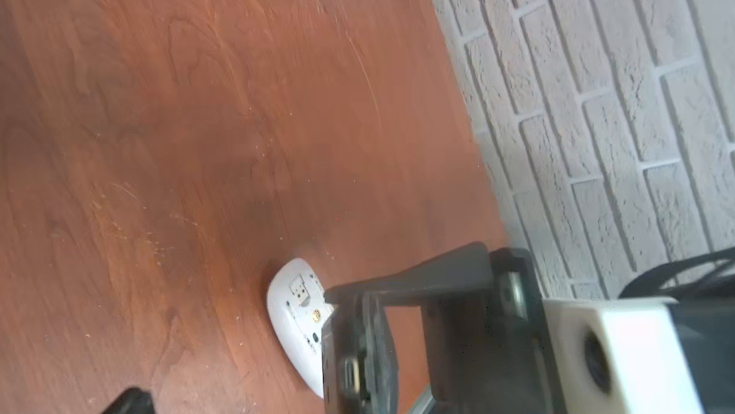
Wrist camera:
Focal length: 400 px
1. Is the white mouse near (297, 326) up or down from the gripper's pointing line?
Move the gripper down.
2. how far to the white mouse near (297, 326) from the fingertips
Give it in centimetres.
Estimated at 23.6 cm.
